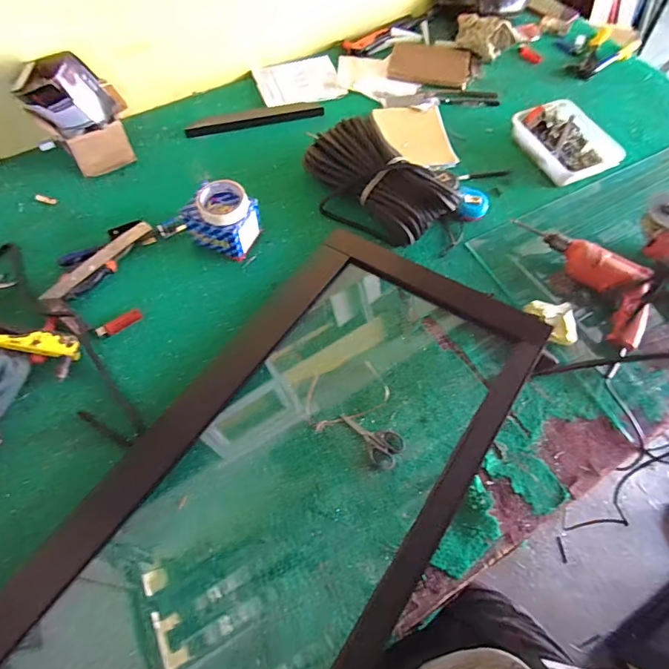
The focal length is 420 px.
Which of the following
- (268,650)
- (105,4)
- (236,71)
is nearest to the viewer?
(105,4)

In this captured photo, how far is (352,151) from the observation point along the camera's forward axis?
2.894 feet

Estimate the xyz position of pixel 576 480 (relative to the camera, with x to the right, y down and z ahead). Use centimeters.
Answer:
(39.5, 23.7, 68.6)

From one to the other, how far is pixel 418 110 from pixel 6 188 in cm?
95.7

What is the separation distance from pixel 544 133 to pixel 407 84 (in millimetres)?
360

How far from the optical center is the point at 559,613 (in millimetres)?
1149

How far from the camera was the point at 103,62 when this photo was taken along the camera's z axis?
36.73 inches

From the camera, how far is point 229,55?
1.050m

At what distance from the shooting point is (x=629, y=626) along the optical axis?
1155 mm

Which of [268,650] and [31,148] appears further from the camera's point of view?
[268,650]

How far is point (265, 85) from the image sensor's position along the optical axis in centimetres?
108.1

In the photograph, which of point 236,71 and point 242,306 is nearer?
point 242,306

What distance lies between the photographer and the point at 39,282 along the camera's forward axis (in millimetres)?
796

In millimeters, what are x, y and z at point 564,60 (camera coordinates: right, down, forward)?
(634, -757, 1162)

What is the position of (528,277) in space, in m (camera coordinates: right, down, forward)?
(0.411, -0.122, 0.892)

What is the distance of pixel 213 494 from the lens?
247.4cm

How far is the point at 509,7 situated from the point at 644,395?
114.2 cm

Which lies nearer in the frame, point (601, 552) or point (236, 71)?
point (236, 71)

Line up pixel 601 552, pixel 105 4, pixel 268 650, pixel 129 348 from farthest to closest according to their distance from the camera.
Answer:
pixel 268 650 → pixel 601 552 → pixel 105 4 → pixel 129 348

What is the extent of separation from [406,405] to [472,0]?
3.883ft

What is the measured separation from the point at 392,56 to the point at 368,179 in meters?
0.505

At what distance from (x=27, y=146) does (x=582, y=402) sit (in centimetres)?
127.6

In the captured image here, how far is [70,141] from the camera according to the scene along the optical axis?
883mm
